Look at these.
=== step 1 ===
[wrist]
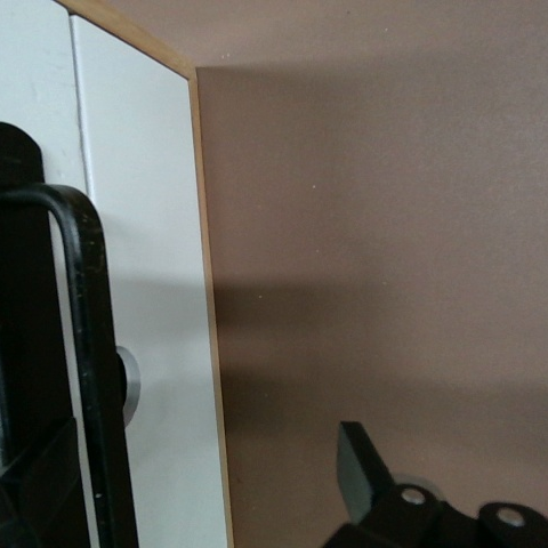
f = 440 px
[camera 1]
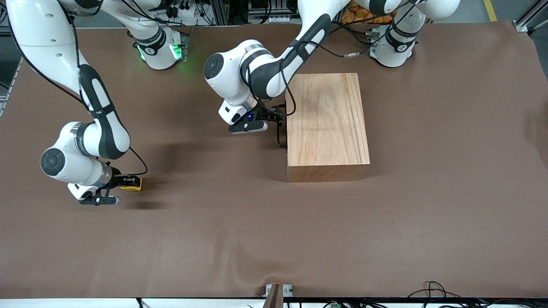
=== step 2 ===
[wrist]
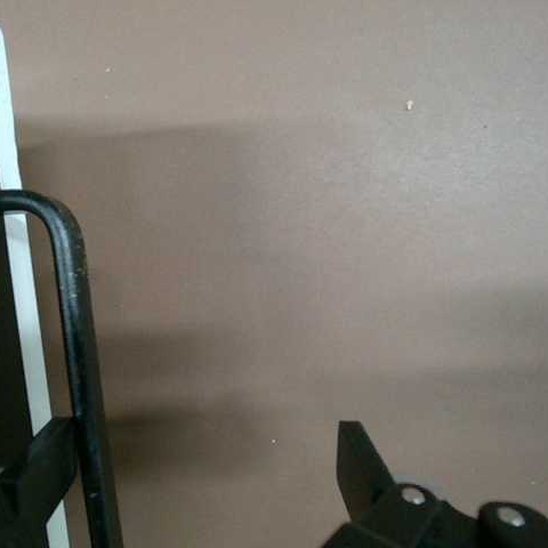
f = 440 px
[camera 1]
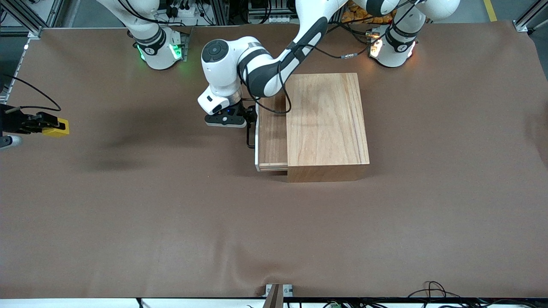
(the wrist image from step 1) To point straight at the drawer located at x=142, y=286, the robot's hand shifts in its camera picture up.
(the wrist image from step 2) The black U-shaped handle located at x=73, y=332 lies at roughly 138 millimetres from the camera.
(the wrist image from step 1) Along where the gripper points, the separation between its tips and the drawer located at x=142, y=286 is 61 millimetres.
